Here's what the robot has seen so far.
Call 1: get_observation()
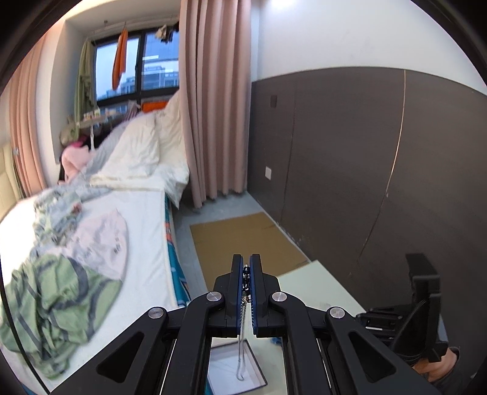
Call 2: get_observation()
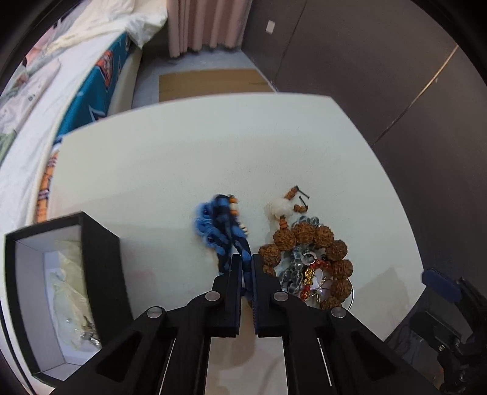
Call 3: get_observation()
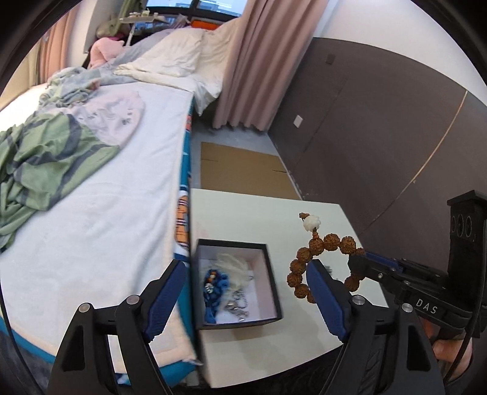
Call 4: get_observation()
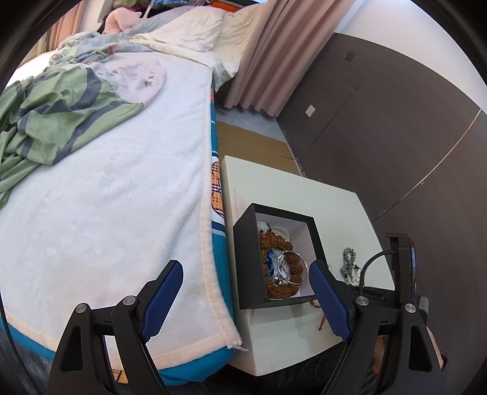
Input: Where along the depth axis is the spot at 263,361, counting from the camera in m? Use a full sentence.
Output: The camera depth at the spot at 263,361 is 0.17 m.
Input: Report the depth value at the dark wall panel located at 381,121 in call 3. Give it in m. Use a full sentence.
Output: Along the camera's viewing axis, the dark wall panel located at 381,121 in call 3 is 0.68 m out.
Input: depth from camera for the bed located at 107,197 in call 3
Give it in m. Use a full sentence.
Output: The distance from the camera to the bed located at 107,197 in call 3 is 0.28 m.
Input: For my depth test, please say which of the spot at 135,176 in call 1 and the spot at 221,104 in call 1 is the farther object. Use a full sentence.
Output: Of the pair the spot at 135,176 in call 1 and the spot at 221,104 in call 1, the one farther out is the spot at 221,104 in call 1.
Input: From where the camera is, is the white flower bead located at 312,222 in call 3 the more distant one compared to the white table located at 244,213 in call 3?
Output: Nope.
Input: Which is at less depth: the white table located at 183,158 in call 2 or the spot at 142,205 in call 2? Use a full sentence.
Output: Between the white table located at 183,158 in call 2 and the spot at 142,205 in call 2, the lens is nearest to the spot at 142,205 in call 2.
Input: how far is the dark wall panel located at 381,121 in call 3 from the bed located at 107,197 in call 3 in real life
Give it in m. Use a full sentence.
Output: The segment joining the bed located at 107,197 in call 3 and the dark wall panel located at 381,121 in call 3 has a length of 1.11 m.
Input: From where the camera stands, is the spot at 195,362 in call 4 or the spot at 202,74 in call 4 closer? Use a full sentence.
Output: The spot at 195,362 in call 4 and the spot at 202,74 in call 4 differ in depth, and the closer of them is the spot at 195,362 in call 4.
